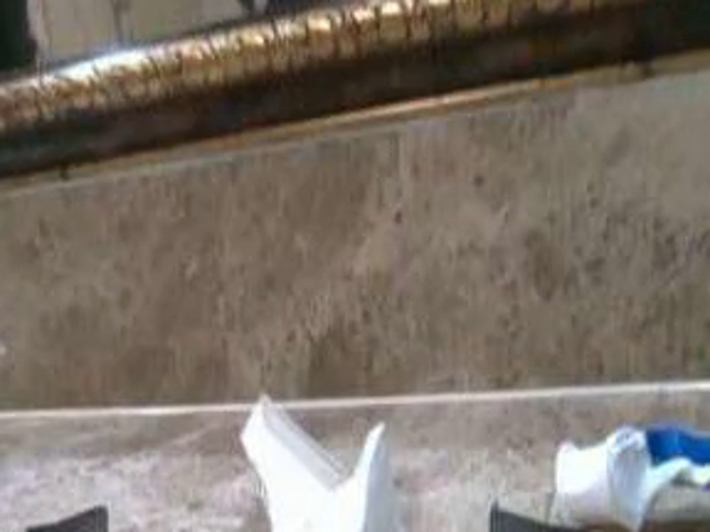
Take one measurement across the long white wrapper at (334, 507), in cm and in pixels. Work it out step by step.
True span ≈ 5.9 cm
Edges: (265, 509), (399, 507)
Span in pixels = √((399 - 265)² + (509 - 507)²) = 134 px
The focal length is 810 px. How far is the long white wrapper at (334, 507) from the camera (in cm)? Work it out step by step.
Distance = focal length · true span / span in pixels = 810 · 5.9 / 134 = 35.7 cm
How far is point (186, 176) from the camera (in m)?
0.496
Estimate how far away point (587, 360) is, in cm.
43.5
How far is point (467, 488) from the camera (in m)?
0.389
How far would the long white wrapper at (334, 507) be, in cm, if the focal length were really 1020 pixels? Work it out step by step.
Distance = focal length · true span / span in pixels = 1020 · 5.9 / 134 = 44.9 cm
